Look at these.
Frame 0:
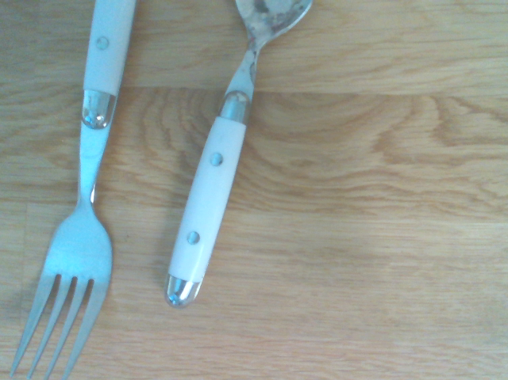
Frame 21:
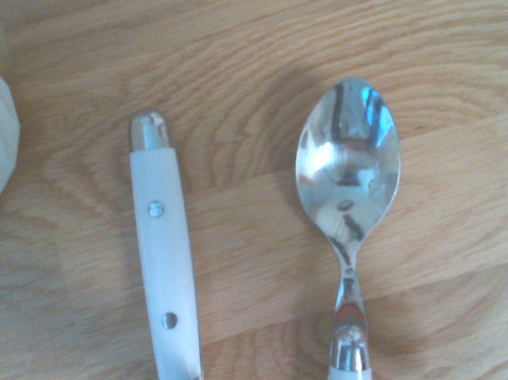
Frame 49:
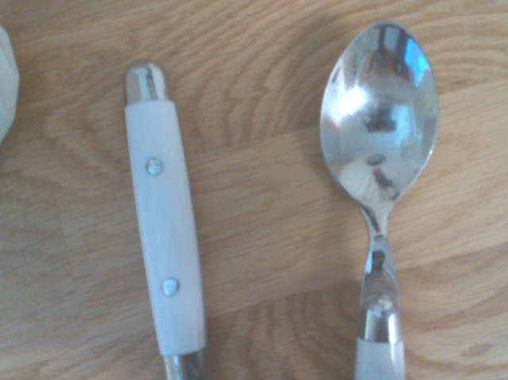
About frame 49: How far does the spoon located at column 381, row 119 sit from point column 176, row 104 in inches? I'd say 2.4 inches.
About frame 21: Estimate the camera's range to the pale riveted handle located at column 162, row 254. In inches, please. Close to 5.9 inches.
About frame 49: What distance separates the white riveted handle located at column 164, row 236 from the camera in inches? 5.3 inches from the camera.
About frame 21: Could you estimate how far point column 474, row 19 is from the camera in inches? About 6.9 inches from the camera.
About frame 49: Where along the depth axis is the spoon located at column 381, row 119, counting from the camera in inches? Looks like 5.4 inches.
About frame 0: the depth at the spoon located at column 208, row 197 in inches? 7.3 inches, roughly.
